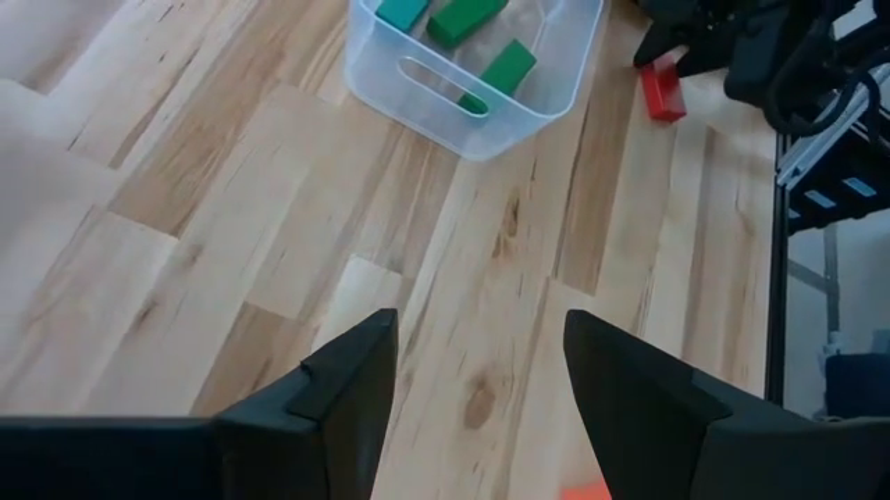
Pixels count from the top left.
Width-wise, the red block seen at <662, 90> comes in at 3 cm.
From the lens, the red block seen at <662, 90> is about 40 cm away.
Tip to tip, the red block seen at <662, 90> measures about 6 cm.
